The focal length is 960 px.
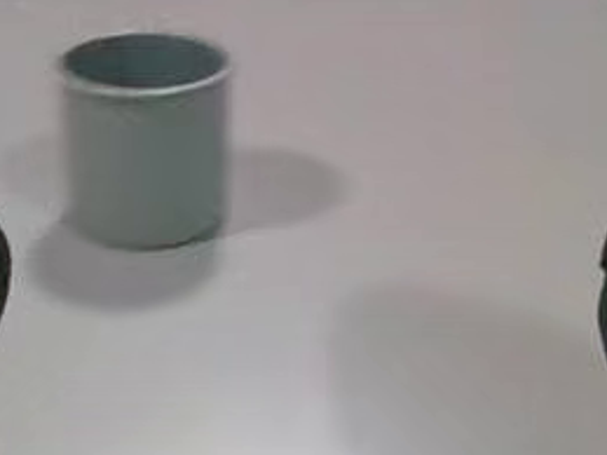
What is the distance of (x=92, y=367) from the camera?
0.351 m

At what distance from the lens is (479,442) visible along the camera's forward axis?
32.8 cm

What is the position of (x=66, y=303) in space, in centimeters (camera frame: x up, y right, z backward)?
(-3.1, -9.5, -38.2)

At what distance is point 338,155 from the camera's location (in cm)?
50.5

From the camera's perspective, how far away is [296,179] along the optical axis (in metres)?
0.482

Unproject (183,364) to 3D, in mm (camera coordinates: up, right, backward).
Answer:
(-51, -45, -355)

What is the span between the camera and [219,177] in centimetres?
41.3

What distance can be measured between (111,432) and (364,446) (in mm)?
84

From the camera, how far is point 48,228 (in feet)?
1.407

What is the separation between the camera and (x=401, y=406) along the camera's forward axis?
1.121 feet

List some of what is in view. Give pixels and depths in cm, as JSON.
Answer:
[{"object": "cup", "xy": [144, 139], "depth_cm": 37.3}]

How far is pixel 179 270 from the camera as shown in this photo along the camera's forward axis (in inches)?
15.94
